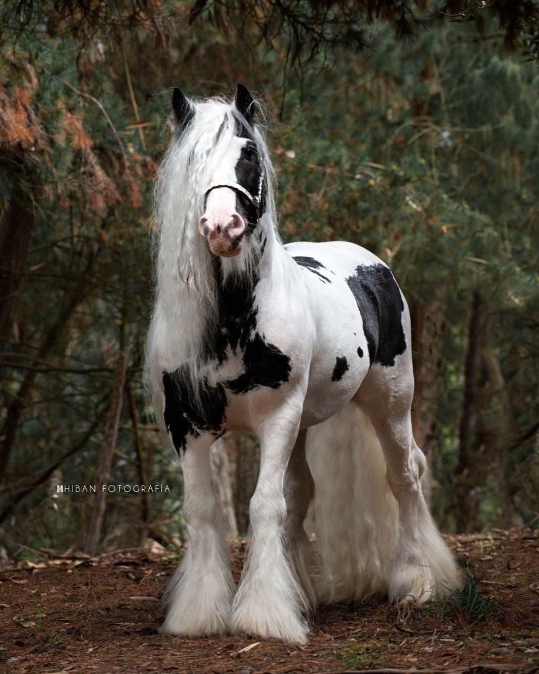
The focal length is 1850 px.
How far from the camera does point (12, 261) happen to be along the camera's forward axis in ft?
48.1

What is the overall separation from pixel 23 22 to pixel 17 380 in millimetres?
6453

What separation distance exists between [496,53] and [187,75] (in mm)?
5063

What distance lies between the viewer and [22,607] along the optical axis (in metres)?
9.94

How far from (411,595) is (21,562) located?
4.05 meters

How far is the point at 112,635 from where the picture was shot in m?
8.47

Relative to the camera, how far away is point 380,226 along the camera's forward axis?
52.5 feet

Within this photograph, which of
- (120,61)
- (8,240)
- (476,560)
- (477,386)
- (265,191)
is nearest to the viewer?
(265,191)

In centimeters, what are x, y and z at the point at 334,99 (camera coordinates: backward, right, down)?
(-2351, 82, -302)

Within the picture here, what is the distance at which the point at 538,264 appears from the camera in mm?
22266

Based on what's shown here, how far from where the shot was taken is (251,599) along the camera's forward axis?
7.92 meters

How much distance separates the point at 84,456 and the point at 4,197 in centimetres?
968

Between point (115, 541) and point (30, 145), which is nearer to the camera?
point (30, 145)

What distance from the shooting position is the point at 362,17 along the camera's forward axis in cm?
1217

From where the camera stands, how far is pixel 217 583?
8.27m

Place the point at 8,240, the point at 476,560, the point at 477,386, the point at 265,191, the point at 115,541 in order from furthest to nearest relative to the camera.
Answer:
the point at 477,386 > the point at 115,541 > the point at 8,240 > the point at 476,560 > the point at 265,191

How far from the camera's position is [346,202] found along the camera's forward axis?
15.9 metres

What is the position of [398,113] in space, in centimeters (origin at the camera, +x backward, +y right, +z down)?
(-2264, 157, -273)

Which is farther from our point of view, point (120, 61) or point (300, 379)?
point (120, 61)

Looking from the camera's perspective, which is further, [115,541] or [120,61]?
[115,541]

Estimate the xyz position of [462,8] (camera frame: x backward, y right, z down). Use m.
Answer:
(-10.08, 1.05, -1.79)

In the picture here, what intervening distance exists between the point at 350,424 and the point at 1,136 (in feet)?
8.78

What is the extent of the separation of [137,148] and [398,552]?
4995 millimetres
